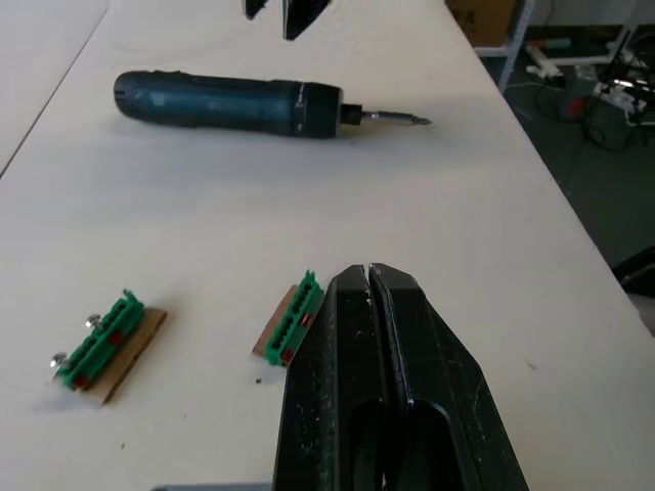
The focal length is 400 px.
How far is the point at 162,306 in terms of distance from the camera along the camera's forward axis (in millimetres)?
216

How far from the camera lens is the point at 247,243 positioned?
243 millimetres

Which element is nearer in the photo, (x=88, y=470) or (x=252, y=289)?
(x=88, y=470)

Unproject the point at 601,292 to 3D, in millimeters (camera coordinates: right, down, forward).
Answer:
(155, 26, 225)

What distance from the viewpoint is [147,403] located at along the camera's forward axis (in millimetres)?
184

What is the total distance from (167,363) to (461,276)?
0.534 ft

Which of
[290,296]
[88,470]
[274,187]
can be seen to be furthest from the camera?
[274,187]

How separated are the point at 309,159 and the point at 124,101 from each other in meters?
0.145

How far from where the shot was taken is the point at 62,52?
398 mm

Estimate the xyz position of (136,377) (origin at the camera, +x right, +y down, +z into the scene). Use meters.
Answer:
(-0.091, 0.064, 0.191)

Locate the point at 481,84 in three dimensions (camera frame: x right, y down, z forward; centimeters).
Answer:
(14.3, -14.9, 37.0)

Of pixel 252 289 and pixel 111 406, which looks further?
pixel 252 289

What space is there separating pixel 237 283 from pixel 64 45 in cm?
36.5

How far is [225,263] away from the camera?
0.234 metres

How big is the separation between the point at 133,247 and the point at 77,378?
0.087m

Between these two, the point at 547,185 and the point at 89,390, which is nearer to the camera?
the point at 89,390

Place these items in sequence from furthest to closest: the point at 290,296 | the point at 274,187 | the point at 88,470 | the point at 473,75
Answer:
the point at 473,75 > the point at 274,187 > the point at 290,296 > the point at 88,470

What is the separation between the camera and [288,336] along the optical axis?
0.187m

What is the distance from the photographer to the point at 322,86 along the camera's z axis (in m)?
0.285

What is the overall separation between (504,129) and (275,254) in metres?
0.217

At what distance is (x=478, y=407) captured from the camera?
0.061 m

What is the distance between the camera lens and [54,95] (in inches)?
13.51

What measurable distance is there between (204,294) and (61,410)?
82mm
